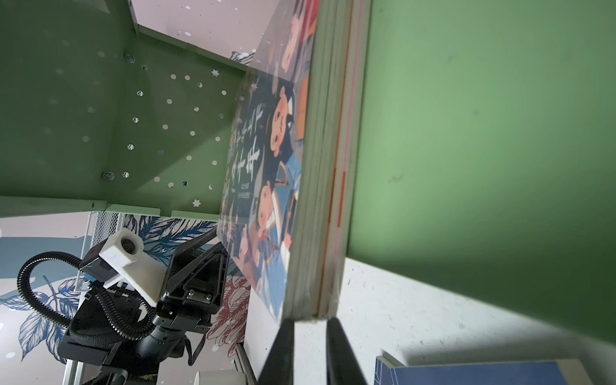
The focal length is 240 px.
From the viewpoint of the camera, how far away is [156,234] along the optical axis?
0.648 metres

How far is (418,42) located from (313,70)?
0.121ft

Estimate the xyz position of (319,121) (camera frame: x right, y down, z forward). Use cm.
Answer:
(0.5, -2.5, 9.3)

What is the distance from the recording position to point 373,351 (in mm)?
254

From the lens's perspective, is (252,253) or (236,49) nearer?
(252,253)

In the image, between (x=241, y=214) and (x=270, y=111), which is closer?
(x=270, y=111)

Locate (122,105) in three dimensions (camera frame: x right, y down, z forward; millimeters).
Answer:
(-208, -92, 275)

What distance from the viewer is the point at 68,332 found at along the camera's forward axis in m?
0.286

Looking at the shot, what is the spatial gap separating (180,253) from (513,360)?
0.329m

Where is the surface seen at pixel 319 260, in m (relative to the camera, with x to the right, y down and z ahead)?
(0.005, 0.025, 0.096)

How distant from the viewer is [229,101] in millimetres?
327

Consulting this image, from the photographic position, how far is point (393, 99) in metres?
0.083

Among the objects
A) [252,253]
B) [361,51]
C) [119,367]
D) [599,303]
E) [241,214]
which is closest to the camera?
[599,303]

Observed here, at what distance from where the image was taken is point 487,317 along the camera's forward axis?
16.6cm

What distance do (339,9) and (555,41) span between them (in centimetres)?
7.2

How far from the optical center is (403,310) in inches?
8.95

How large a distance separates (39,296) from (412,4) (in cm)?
83.8

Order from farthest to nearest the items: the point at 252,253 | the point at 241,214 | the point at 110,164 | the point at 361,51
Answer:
the point at 110,164
the point at 241,214
the point at 252,253
the point at 361,51

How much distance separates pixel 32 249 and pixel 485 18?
83.2 cm

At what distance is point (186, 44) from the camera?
29.9 centimetres

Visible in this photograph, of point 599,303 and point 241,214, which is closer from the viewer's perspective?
point 599,303

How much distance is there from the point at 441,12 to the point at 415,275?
0.068 meters

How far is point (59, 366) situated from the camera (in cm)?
56.4
